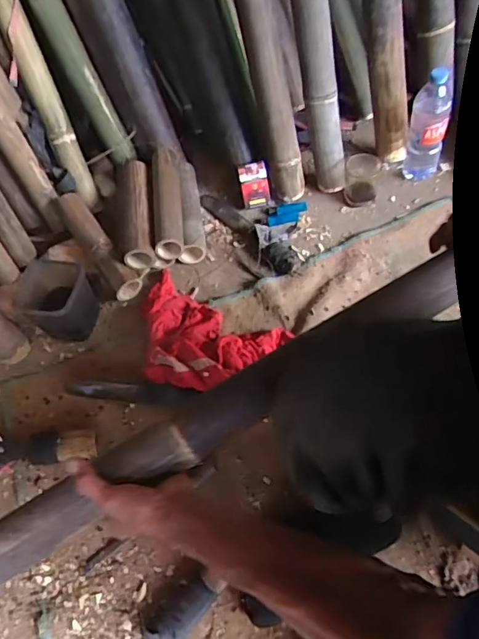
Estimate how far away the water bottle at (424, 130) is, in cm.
96.5
